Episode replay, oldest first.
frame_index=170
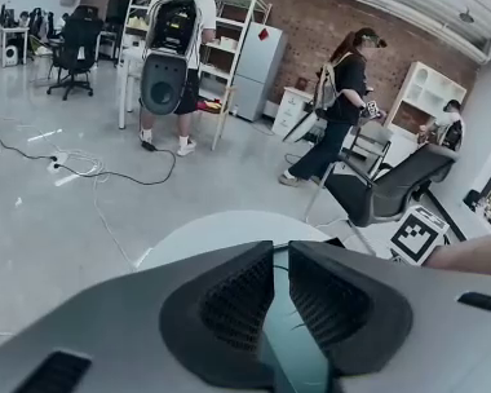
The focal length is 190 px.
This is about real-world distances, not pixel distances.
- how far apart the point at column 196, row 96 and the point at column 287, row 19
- 2.3 m.
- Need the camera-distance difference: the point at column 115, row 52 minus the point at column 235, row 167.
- 1.6 m.
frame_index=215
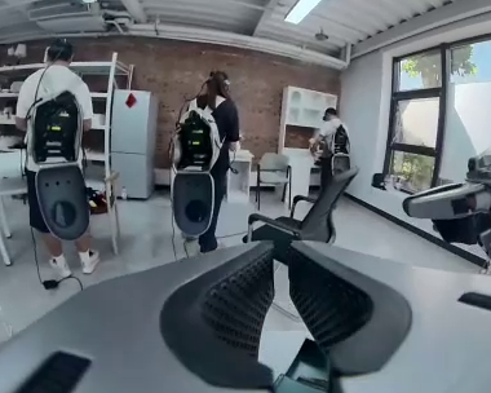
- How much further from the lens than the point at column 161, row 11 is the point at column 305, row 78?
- 0.9 m.
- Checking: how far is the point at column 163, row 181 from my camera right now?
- 3.1 m.
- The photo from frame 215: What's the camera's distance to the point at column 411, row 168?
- 2.1 m.
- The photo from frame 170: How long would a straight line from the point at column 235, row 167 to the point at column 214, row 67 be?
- 2.1 m.
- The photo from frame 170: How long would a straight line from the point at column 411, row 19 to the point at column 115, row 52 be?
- 6.0 m.
